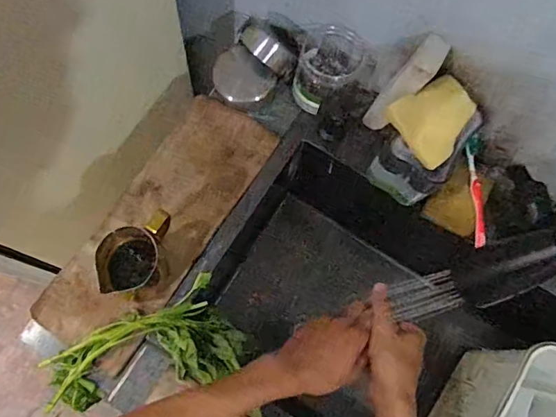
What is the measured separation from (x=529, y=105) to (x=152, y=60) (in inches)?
22.17

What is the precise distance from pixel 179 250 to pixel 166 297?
2.67 inches

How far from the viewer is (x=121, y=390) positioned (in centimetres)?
58.4

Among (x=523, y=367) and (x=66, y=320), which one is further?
(x=523, y=367)

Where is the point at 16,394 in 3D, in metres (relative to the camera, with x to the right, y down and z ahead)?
(-0.800, 0.568, 1.312)

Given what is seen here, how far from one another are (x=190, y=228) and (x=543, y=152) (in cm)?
49.1

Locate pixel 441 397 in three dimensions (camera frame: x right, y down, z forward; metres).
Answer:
(0.283, 0.334, 0.820)

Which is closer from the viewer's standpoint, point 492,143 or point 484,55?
point 484,55

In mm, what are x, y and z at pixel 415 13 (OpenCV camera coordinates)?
(162, -233, 575)

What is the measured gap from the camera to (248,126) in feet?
2.323

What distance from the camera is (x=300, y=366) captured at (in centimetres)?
52.0

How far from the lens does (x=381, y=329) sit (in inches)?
21.59

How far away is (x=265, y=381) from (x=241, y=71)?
1.462 ft

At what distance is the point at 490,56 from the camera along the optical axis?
1.847 feet

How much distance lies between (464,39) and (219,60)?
33.3 centimetres

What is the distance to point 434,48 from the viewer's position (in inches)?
22.90

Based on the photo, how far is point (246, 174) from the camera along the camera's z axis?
26.91 inches

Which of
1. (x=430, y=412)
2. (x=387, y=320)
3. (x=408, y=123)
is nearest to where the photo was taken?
(x=387, y=320)

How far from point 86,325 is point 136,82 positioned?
40.5 cm

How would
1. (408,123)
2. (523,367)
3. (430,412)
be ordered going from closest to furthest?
1. (408,123)
2. (523,367)
3. (430,412)

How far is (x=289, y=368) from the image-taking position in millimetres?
515

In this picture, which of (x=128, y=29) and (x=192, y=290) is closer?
(x=192, y=290)

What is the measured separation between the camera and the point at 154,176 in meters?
0.650
